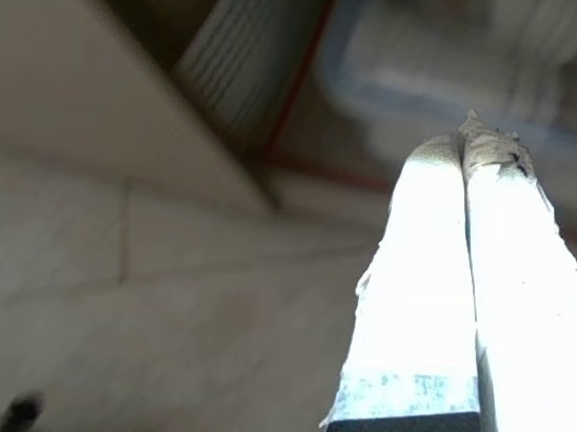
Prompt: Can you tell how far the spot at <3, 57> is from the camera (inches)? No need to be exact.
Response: around 20 in

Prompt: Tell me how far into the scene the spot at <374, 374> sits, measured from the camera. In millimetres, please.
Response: around 81 mm

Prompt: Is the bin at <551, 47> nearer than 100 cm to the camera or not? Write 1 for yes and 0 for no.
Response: 1

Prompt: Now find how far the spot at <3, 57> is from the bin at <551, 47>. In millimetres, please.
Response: around 389 mm

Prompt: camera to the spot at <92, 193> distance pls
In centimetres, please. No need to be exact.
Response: around 86 cm

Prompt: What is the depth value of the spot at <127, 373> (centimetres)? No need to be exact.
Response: around 78 cm

